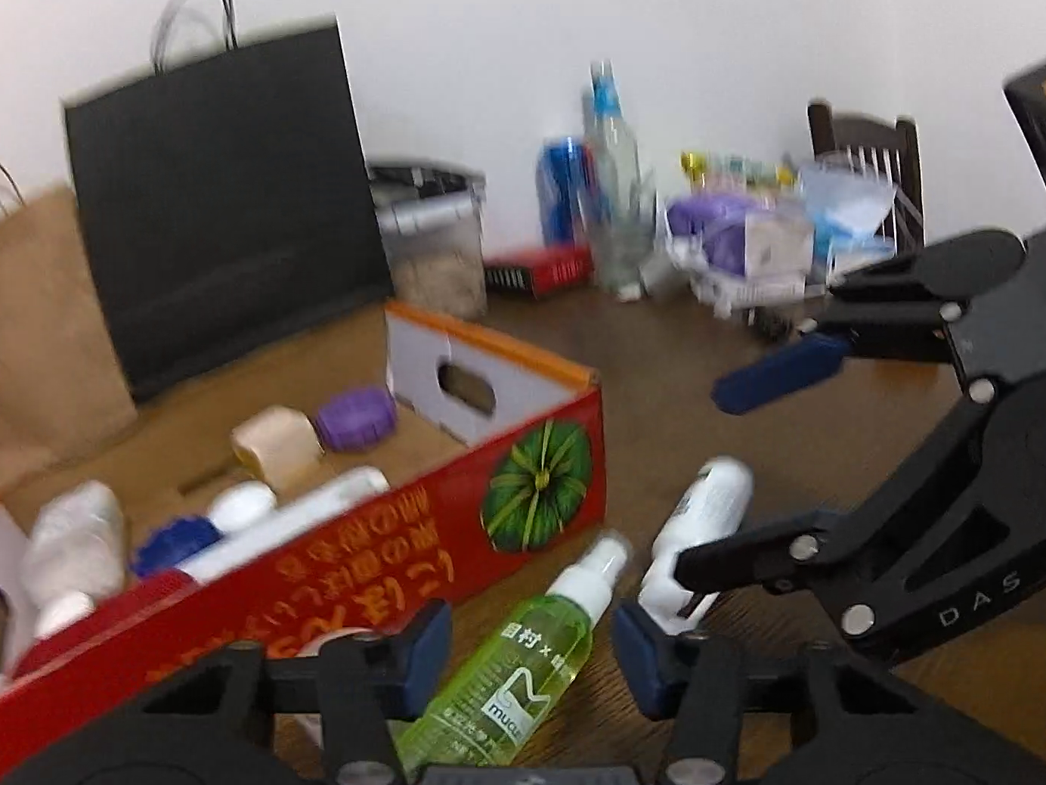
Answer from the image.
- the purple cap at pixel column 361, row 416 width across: 54mm
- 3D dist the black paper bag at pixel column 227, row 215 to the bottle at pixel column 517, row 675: 425mm
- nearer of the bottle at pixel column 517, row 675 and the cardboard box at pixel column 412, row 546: the bottle
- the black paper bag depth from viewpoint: 380mm
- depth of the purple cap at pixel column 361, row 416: 355mm
